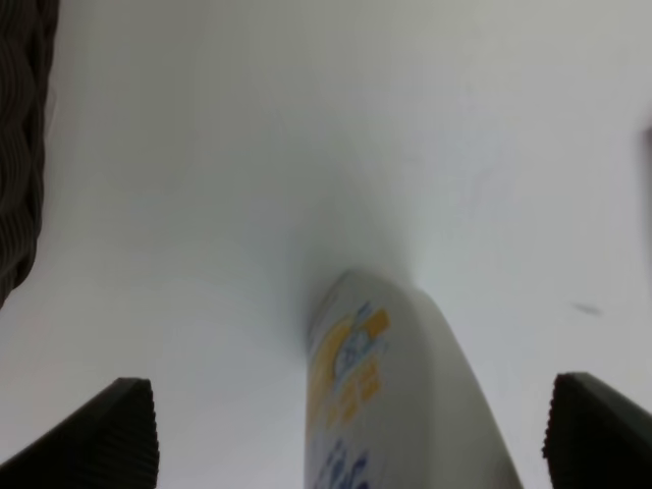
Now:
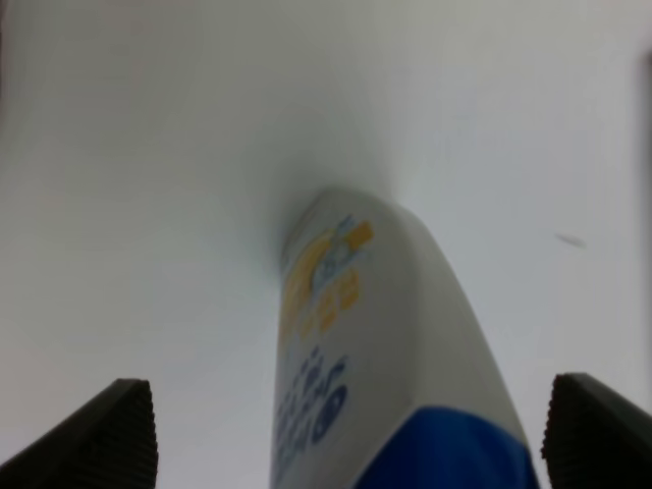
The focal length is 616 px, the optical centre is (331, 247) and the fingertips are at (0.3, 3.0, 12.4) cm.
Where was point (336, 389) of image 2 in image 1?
[359, 485]
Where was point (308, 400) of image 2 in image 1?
out of view
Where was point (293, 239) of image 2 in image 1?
[317, 321]
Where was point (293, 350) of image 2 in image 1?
[319, 439]
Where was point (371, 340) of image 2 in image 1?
[390, 435]
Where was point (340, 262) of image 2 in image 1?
[360, 350]
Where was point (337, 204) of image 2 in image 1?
[356, 288]
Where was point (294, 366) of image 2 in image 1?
[321, 456]
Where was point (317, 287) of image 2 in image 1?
[339, 375]
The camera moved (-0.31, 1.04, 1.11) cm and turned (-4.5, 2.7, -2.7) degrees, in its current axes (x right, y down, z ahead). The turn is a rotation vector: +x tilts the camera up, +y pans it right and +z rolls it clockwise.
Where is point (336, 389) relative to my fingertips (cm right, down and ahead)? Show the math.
Match in image 1: (359, 485)
Lens distortion: small
Without the rotation = (359, 485) rotated by (4.5, -2.7, 2.7) degrees = (320, 431)
Parallax in y = 431 - 389 = 42 px
Pixels from centre = 431 - 247 = 184 px
Depth = (focal length * move down - pixels from centre * move ahead) / parallax = (616 * 1.04 - 184 * 1.11) / 42 = (640.64 - 204.24) / 42 = 436.4 / 42 = 10.4 cm
Right of the camera = (x - centre x) * depth / focal length = (336 - 331) * 10.4 / 616 = 0.1 cm
Down from the camera = (y - centre y) * depth / focal length = (389 - 247) * 10.4 / 616 = 2.4 cm
Offset = (right, down, depth) - fingertips = (0.1, 2.4, 10.4) - (0.3, 3.0, 12.4) = (-0.2, -0.6, -2.0) cm
Between the fingers? maybe
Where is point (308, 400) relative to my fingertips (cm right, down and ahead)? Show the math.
Match in image 1: out of view, so can't triangulate
Estimated depth: about 11.1 cm
Right of the camera = (x - centre x) * depth / focal length = (308 - 331) * 11.1 / 616 = -0.4 cm
Down from the camera = (y - centre y) * depth / focal length = (400 - 247) * 11.1 / 616 = 2.8 cm
Offset = (right, down, depth) - fingertips = (-0.4, 2.8, 11.1) - (0.3, 3.0, 12.4) = (-0.7, -0.2, -1.3) cm
Between the fingers? yes
